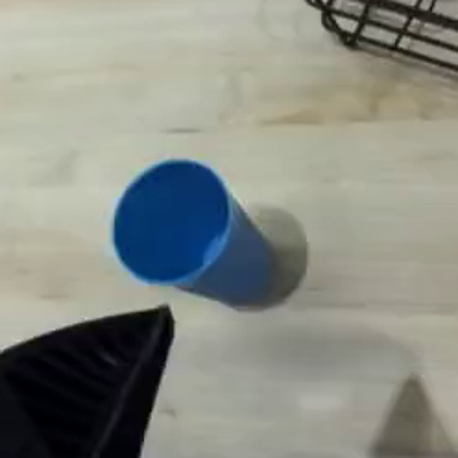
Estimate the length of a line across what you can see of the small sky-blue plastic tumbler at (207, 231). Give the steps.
Real size ~ 9.8 cm
Opposite edges: (117, 208), (267, 247)
Apparent size = sqrt((267 - 117)**2 + (247 - 208)**2) = 155 px
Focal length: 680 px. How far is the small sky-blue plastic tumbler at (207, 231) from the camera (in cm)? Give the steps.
Distance = focal length * real size / apparent size = 680 * 9.8 / 155 = 43.0 cm
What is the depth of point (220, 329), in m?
0.473
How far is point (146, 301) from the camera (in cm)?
49.5
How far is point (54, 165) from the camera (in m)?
0.552
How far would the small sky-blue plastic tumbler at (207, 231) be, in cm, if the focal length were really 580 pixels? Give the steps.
Distance = focal length * real size / apparent size = 580 * 9.8 / 155 = 36.7 cm
